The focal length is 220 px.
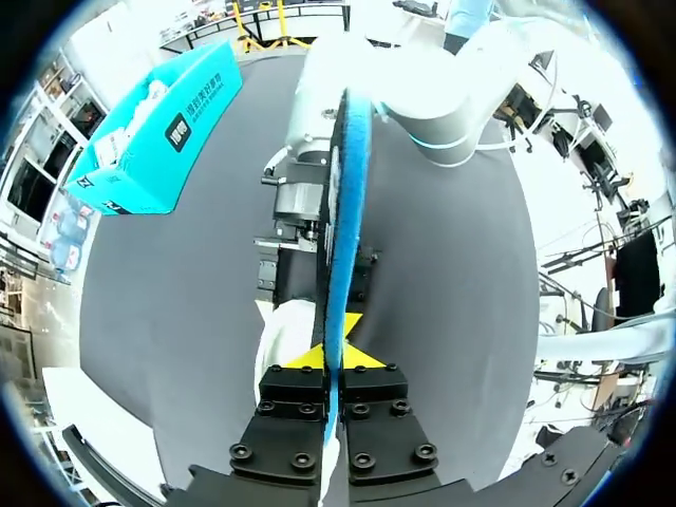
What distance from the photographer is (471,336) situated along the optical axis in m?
0.27

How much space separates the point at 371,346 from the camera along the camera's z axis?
0.27 m

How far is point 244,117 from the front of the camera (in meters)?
0.37

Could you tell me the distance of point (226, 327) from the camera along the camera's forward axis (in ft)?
0.87

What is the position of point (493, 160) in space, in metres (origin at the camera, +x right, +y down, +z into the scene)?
(0.346, -0.216, 0.362)

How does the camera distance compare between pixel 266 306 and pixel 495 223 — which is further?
pixel 495 223

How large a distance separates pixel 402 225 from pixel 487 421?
36.2cm

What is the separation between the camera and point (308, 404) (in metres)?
0.07

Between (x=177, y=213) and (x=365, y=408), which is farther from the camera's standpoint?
(x=177, y=213)

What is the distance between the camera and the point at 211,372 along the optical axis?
9.71 inches

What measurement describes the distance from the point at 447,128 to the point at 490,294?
0.823ft

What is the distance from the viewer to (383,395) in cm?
7.3

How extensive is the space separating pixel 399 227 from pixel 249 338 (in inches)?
10.11

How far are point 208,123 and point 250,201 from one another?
0.23m

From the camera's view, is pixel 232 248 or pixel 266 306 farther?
pixel 232 248

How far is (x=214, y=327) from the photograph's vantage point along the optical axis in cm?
26.4

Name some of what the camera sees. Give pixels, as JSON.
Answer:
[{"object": "blue insole", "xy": [340, 190]}]

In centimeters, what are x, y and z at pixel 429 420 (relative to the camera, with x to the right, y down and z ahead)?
(13.4, 23.1, 23.5)
